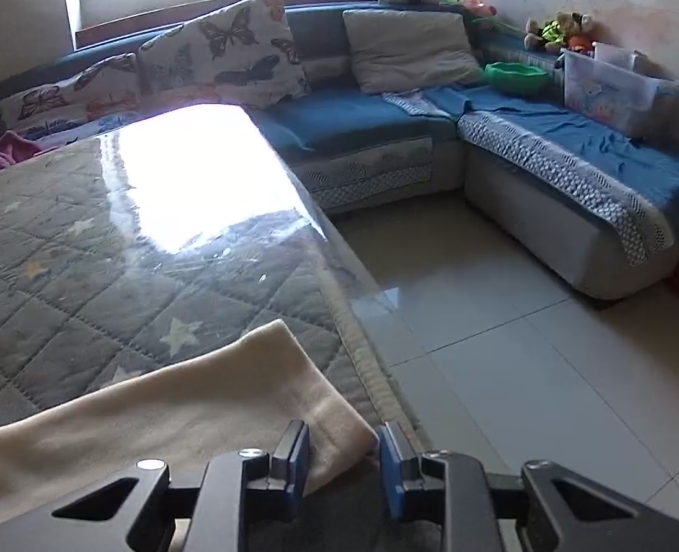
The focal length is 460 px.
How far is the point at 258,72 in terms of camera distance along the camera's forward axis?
5.582 feet

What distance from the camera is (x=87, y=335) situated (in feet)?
0.745

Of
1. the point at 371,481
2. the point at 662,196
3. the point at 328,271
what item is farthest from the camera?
the point at 662,196

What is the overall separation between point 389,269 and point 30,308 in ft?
3.920

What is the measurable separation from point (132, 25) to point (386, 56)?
1208mm

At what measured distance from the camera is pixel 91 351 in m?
0.216

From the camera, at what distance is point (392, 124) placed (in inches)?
57.92

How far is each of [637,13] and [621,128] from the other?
1.844 ft

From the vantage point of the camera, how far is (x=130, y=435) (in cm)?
15.0

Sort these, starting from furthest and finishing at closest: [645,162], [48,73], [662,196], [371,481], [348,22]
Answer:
1. [348,22]
2. [48,73]
3. [645,162]
4. [662,196]
5. [371,481]

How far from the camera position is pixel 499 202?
4.855 feet

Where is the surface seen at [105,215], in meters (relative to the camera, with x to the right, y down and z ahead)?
(-0.192, -0.053, 0.343)

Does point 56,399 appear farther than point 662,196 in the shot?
No

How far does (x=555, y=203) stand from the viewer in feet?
3.989

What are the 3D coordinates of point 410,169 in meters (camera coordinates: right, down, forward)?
(0.245, -0.374, 1.561)

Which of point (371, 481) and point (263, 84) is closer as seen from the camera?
point (371, 481)

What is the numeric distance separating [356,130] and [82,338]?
1.329m

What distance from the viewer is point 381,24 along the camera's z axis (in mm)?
1836

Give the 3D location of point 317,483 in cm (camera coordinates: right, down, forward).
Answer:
(-0.8, 7.4, 15.2)

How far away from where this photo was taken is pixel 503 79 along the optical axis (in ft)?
5.571

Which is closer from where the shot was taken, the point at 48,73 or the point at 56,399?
the point at 56,399

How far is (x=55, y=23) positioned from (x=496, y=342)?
6.826 feet

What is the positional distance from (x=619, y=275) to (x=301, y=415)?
4.104ft
